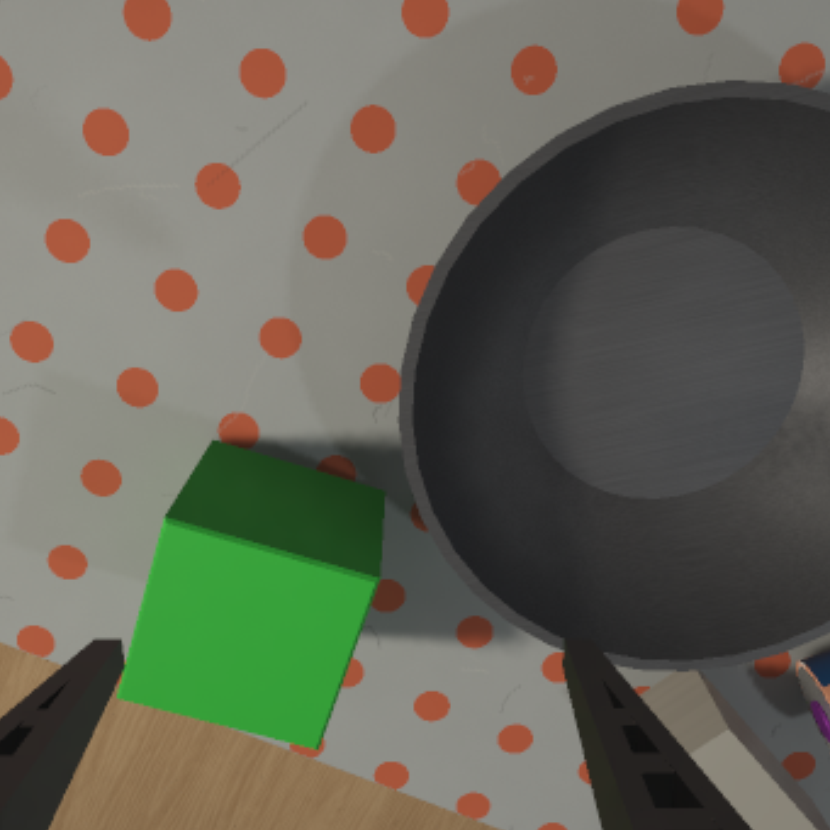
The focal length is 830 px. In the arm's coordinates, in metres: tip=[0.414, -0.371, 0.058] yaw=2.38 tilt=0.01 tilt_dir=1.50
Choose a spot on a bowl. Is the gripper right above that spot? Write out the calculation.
Bowl: pixel (707, 376)
Spot straight below the gripper: (370, 425)
Gap right in the image ≈ 0.085 m
Gap up in the image ≈ 0.015 m
Image right, in the arm's axes = (cos(yaw), sin(yaw)) = (cos(2.38), sin(2.38)) = (-0.724, 0.690)
Image up, in the arm's axes = (-sin(yaw), cos(yaw)) = (-0.690, -0.724)
Move = gap right · image right + gap up · image up = 0.085 · (-0.724, 0.690) + 0.015 · (-0.690, -0.724) = (-0.072, 0.048) m
Target = tip + move = (0.414, -0.371) + (-0.072, 0.048) = (0.342, -0.323) m
Distance to move = √((-0.072)² + 0.048²) = 0.087 m
Lined up (within 0.02 m)? 0.087 ≥ 0.02, so no
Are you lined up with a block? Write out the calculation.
Block: pixel (256, 595)
Spot straight below the gripper: (370, 425)
Gap right in the image ≈ -0.022 m
Gap up in the image ≈ -0.021 m
Image right, in the arm's axes = (cos(yaw), sin(yaw)) = (cos(2.38), sin(2.38)) = (-0.724, 0.690)
Image up, in the arm's axes = (-sin(yaw), cos(yaw)) = (-0.690, -0.724)
Move = gap right · image right + gap up · image up = -0.022 · (-0.724, 0.690) + (-0.021) · (-0.690, -0.724) = (0.030, 0.000) m
Target = tip + move = (0.414, -0.371) + (0.030, 0.000) = (0.444, -0.371) m
Distance to move = √(0.030² + 0.000²) = 0.030 m
Lined up (within 0.02 m)? 0.030 ≥ 0.02, so no
